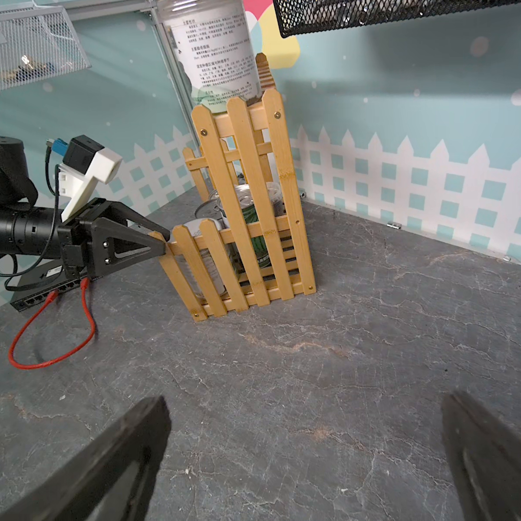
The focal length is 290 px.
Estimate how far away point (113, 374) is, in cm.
44.0
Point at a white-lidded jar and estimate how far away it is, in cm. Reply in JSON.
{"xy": [207, 28], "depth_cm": 28.8}
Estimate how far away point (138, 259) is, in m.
0.385
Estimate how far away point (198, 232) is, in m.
0.430
